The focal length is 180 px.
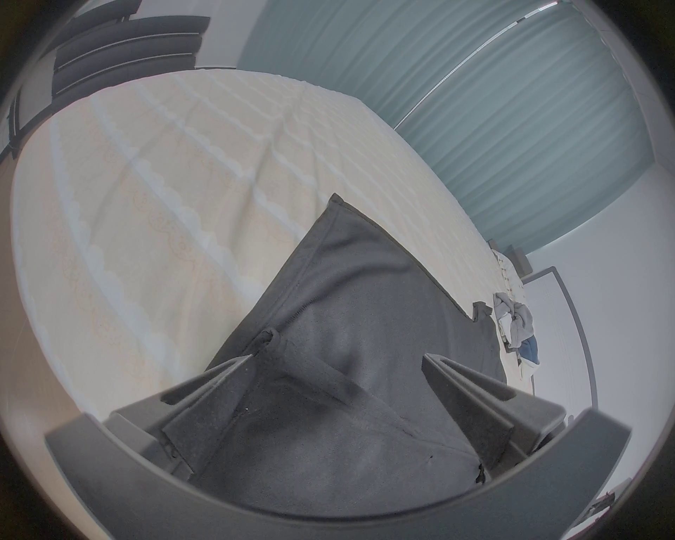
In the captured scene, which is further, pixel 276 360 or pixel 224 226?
pixel 224 226

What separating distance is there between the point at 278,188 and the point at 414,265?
0.221 meters

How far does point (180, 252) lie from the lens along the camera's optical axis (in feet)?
0.347

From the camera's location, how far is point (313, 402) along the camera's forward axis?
0.110m

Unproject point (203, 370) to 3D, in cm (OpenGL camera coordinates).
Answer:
(-8.2, -6.1, -8.8)

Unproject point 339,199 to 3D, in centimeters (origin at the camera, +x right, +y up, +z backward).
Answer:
(0.3, 9.4, -23.5)

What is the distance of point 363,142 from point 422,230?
0.949 feet

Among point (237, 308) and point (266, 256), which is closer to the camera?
point (237, 308)

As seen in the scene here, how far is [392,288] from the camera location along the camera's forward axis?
21.4 cm

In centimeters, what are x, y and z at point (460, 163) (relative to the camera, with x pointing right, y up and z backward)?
(97.0, 84.0, -113.1)

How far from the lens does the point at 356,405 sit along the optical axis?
123 millimetres

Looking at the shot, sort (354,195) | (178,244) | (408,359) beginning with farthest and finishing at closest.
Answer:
(354,195)
(408,359)
(178,244)

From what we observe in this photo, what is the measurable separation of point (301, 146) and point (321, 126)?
0.146 meters

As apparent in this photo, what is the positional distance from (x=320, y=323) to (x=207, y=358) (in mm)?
87

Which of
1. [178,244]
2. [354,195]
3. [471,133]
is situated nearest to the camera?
[178,244]

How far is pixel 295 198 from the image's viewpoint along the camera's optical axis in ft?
0.636

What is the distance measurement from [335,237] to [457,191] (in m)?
1.608

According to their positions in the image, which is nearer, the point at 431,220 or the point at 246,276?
the point at 246,276

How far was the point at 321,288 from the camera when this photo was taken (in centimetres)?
15.8

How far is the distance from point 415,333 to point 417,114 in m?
1.577

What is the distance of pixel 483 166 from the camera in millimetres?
1063

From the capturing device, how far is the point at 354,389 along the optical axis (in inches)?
5.13

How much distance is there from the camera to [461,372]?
0.064 metres
